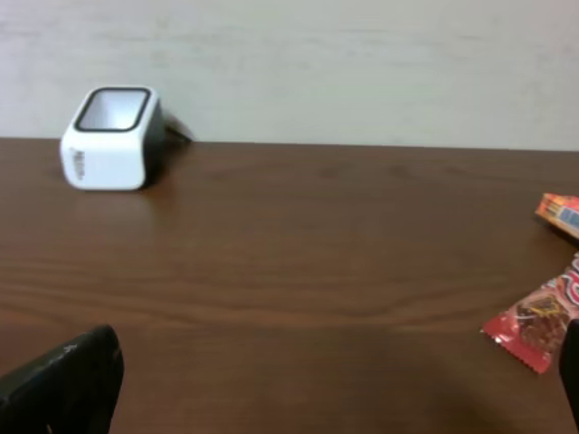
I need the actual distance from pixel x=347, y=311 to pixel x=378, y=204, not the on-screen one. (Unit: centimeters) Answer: 16 cm
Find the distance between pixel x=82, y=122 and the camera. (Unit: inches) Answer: 19 in
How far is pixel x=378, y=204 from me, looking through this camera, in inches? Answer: 18 in
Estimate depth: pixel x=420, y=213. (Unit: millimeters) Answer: 428 mm
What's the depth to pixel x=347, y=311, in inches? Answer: 13 in
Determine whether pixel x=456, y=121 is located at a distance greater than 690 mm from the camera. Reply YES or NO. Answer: NO
